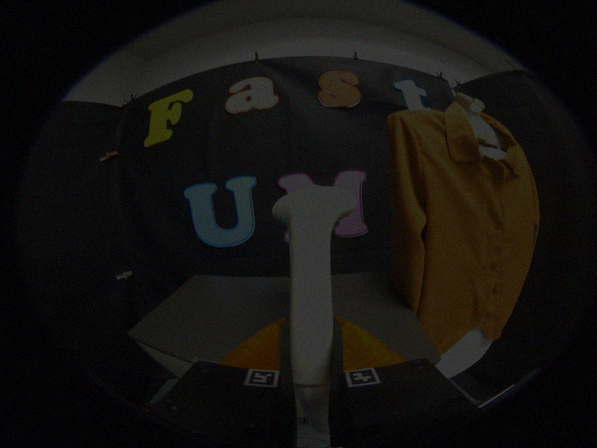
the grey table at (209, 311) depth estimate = 0.351 m
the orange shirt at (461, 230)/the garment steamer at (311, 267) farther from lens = The orange shirt
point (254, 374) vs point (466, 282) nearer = Point (254, 374)
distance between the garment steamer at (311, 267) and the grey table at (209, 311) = 0.335 m
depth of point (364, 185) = 0.809 m
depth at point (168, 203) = 0.757 m
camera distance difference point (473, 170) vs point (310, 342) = 0.160 m
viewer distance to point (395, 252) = 0.353 m
